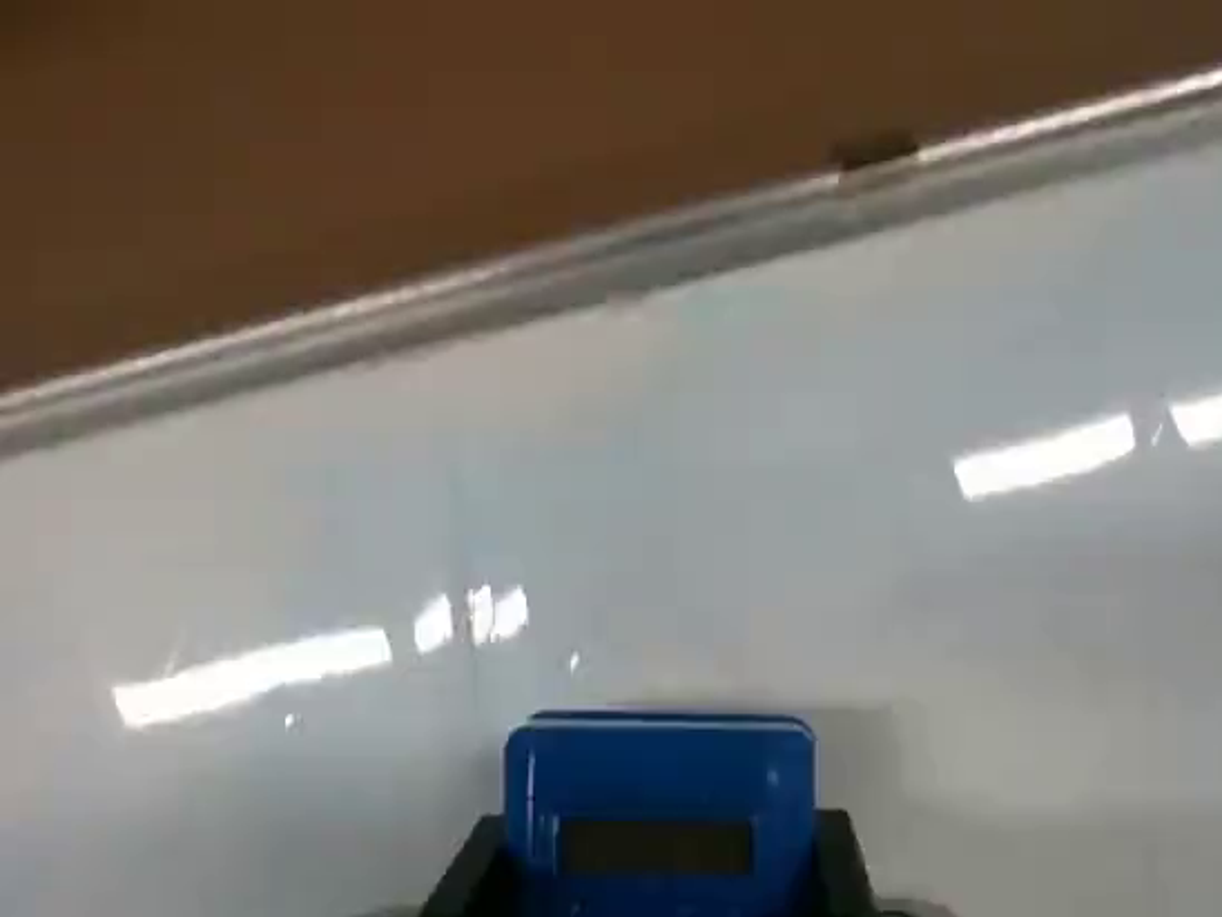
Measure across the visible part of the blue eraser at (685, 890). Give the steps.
Actual span ≈ 4.1 cm
Edge pixels: (523, 889), (800, 892)
Span in the image = √((800 − 523)² + (892 − 889)²) = 277 px
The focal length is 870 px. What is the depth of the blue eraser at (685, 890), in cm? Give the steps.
Depth = focal length × actual span / span in the image = 870 × 4.1 / 277 = 12.9 cm
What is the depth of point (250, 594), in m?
0.197
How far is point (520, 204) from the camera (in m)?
0.209
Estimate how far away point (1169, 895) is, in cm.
16.7
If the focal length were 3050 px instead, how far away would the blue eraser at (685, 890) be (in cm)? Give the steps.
Depth = focal length × actual span / span in the image = 3050 × 4.1 / 277 = 45.1 cm
